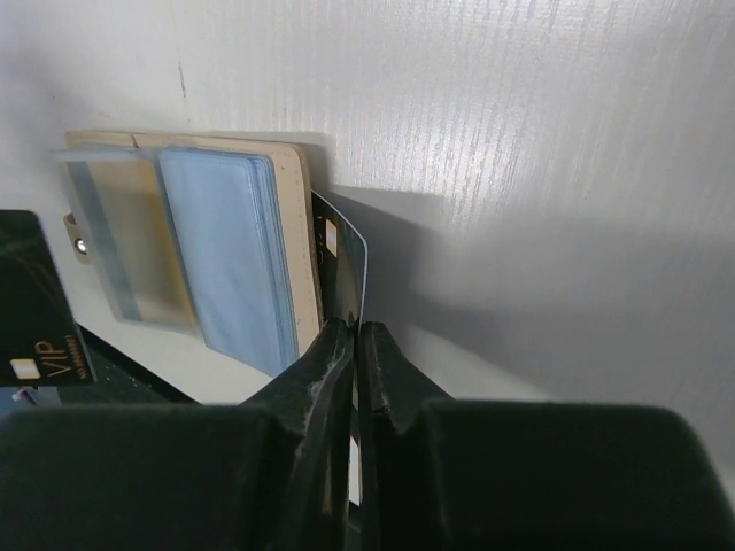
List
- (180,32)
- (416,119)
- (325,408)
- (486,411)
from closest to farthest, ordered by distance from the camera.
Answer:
(486,411), (325,408), (416,119), (180,32)

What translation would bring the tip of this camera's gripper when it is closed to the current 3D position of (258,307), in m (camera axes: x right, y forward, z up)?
(-0.042, 0.040, 0.004)

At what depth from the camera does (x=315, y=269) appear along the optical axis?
16.5 centimetres

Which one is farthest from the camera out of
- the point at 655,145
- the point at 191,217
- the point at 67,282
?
the point at 67,282

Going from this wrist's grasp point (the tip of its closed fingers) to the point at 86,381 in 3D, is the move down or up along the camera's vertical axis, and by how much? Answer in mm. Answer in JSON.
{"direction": "down", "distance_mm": 30}

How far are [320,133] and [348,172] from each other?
16 millimetres

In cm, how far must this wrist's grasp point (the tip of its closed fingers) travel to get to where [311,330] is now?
3.7

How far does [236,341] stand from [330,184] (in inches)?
3.72

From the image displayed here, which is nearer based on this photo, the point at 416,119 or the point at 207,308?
the point at 416,119

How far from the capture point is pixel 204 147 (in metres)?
0.175

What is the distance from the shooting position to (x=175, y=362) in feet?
0.895

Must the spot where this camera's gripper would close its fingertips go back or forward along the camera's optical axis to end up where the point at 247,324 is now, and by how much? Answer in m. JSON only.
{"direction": "forward", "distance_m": 0.048}

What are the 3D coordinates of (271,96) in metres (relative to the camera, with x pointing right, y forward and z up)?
(-0.031, 0.152, 0.059)

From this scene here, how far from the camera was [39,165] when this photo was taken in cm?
26.6

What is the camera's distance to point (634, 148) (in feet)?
0.335

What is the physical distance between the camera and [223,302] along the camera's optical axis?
7.90 inches

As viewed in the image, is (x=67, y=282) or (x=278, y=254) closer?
(x=278, y=254)

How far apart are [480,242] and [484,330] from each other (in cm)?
3.0

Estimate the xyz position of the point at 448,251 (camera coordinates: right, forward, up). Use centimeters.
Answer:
(2.6, 13.9, 0.6)

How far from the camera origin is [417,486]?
0.037m

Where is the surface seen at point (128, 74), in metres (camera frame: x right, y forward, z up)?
(-0.099, 0.188, 0.083)

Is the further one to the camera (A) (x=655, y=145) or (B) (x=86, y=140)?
(B) (x=86, y=140)

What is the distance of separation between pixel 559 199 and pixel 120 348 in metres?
0.304

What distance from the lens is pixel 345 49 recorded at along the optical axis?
13.1cm

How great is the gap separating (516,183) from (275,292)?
0.103 meters

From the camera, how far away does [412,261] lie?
5.82 inches

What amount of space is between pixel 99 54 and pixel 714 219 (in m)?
0.230
